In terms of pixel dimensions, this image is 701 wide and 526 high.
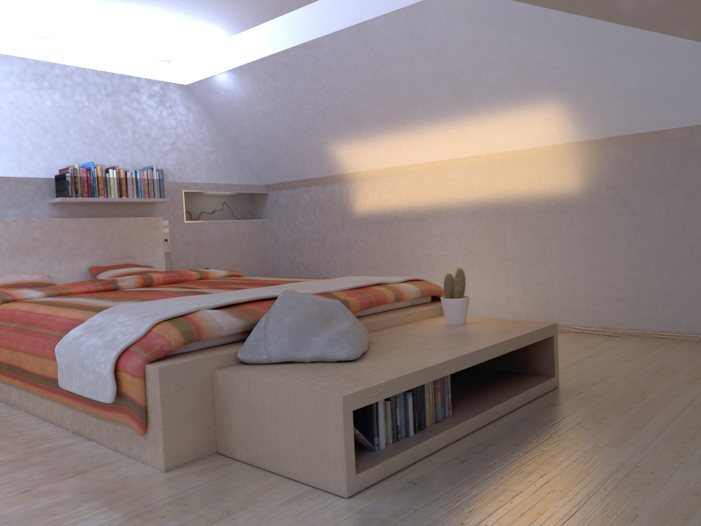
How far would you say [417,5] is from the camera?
3.85m

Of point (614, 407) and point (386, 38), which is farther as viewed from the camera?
point (386, 38)

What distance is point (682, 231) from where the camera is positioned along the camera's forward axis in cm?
374

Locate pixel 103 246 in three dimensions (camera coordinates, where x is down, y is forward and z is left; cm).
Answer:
(-14, 490, 200)

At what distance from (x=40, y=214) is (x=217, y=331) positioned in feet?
10.0

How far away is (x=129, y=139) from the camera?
5.18 meters

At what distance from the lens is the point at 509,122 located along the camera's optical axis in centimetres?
421

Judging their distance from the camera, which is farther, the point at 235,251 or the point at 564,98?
the point at 235,251

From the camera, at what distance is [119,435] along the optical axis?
7.40ft

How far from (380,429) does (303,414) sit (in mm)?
289

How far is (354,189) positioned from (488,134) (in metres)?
1.51

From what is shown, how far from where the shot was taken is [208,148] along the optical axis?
577 cm

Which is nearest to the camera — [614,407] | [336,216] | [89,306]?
[614,407]

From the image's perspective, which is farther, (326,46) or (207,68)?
(207,68)

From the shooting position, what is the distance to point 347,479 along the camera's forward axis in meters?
1.78

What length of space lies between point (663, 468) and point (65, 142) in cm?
461

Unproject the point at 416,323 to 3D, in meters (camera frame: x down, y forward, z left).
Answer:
(0.30, 3.05, -0.33)

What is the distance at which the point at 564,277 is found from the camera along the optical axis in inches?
168

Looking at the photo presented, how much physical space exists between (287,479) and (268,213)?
4.62 meters

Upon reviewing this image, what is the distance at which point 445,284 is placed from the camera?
2.99 m

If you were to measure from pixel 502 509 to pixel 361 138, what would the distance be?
3792 millimetres

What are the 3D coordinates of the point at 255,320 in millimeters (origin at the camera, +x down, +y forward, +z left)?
(230, 2439, 384)

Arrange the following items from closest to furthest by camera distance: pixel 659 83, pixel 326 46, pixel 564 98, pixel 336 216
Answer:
pixel 659 83, pixel 564 98, pixel 326 46, pixel 336 216
